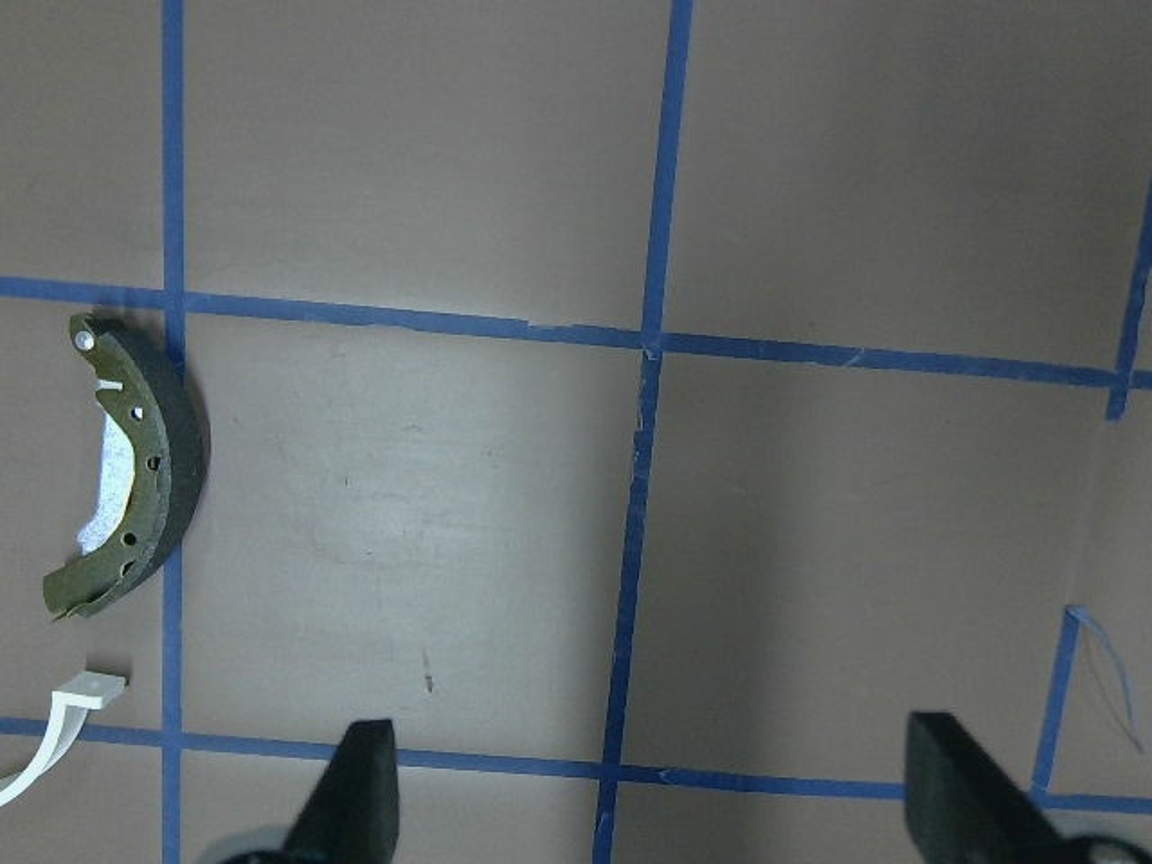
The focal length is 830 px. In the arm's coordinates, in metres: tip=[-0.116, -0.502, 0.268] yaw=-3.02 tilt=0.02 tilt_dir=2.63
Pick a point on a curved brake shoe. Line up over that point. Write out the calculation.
Curved brake shoe: at (153, 450)
Where the gripper would land: (599, 480)
Offset right in the image ≈ -0.219 m
Offset up in the image ≈ 0.025 m
Image right, in the arm's axes = (cos(yaw), sin(yaw)) = (cos(-3.02), sin(-3.02)) = (-0.993, -0.121)
Image up, in the arm's axes = (-sin(yaw), cos(yaw)) = (0.121, -0.993)
Move = offset right × image right + offset up × image up = -0.219 × (-0.993, -0.121) + 0.025 × (0.121, -0.993) = (0.220, 0.002) m
Goal = tip + move = (-0.116, -0.502) + (0.220, 0.002) = (0.104, -0.500) m
Length of the move = √(0.220² + 0.002²) = 0.220 m
Already lined up (within 0.02 m)? 0.220 ≥ 0.02, so no
